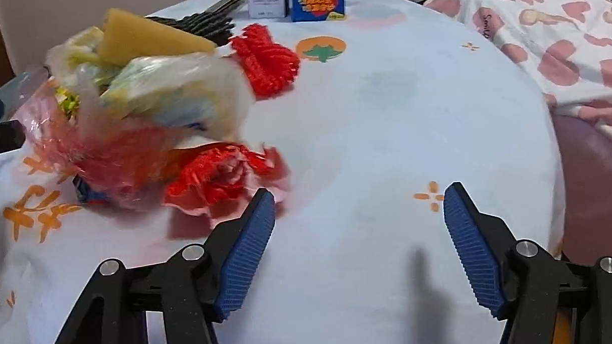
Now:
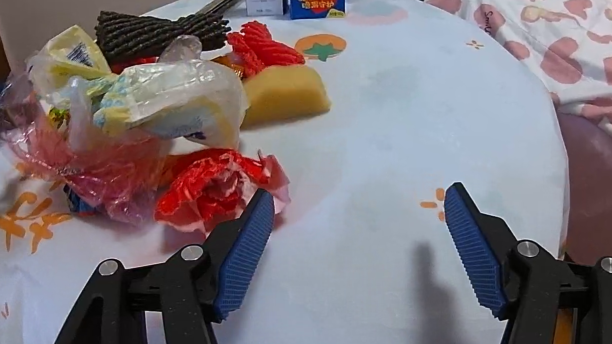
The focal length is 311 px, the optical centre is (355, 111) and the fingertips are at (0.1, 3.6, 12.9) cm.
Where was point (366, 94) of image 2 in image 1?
[365, 94]
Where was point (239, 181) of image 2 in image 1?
[243, 172]
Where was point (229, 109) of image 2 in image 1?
[231, 100]
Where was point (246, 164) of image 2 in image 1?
[250, 157]
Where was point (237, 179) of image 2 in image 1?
[242, 170]
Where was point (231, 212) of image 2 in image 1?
[235, 200]
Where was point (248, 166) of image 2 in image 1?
[252, 158]
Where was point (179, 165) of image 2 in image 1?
[186, 158]
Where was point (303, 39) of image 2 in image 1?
[304, 41]
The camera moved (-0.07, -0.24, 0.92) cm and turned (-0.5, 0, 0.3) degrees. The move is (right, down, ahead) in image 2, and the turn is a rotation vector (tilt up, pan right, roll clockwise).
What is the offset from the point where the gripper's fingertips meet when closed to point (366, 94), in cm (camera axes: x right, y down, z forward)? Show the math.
In image 1: (365, 94)
Lens distortion: small
Corrected for the turn = (365, 94) rotated by (0.5, 0, -0.3) degrees = (365, 91)
Disparity in y = 91 − 94 = -3 px, too small to triangulate
Depth ≈ 24.6 cm
Right of the camera = (x − centre x) × depth / focal length = (366 − 355) × 24.6 / 311 = 0.9 cm
Down from the camera = (y − centre y) × depth / focal length = (94 − 111) × 24.6 / 311 = -1.3 cm
Offset = (right, down, depth) − fingertips = (0.9, -1.3, 24.6) − (0.1, 3.6, 12.9) = (0.8, -4.9, 11.7) cm
Would the fingertips close on that exact spot? no
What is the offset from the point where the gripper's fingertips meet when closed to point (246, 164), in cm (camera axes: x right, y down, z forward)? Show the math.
In image 1: (250, 157)
Lens distortion: small
Corrected for the turn = (250, 157) rotated by (0.5, 0, -0.3) degrees = (250, 155)
Disparity in y = 155 − 164 = -9 px, too small to triangulate
Depth ≈ 14.5 cm
Right of the camera ≈ -5.4 cm
Down from the camera ≈ 2.6 cm
Offset = (right, down, depth) − fingertips = (-5.4, 2.6, 14.5) − (0.1, 3.6, 12.9) = (-5.5, -1.0, 1.6) cm
Would the fingertips close on that exact spot? no
